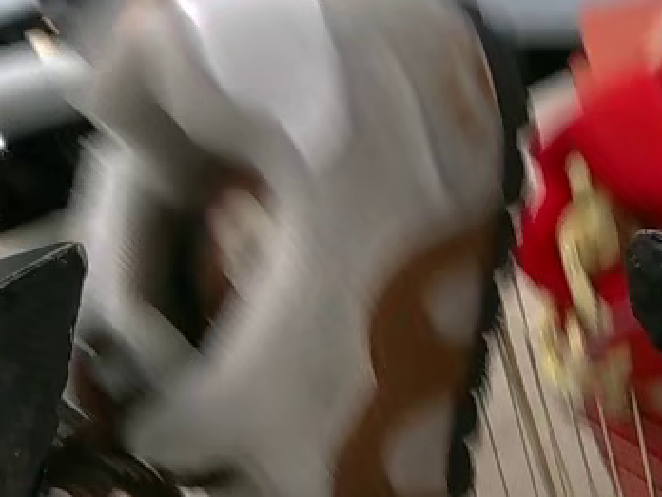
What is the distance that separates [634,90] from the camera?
6.42 inches

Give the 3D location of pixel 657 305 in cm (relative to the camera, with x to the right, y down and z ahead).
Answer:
(4.2, 0.7, 9.9)

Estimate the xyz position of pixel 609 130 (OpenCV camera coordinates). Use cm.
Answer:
(6.1, -2.6, 16.4)

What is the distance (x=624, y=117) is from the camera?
163mm

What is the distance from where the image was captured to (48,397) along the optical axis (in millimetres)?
86

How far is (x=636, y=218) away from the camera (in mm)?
169

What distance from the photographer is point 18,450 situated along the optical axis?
78 millimetres

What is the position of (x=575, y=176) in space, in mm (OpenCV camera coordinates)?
(56, -17, 174)

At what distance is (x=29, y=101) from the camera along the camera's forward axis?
19.3cm

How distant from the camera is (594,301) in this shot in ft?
0.550

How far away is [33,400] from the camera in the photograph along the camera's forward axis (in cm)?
8.2

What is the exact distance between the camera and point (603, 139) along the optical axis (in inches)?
6.50
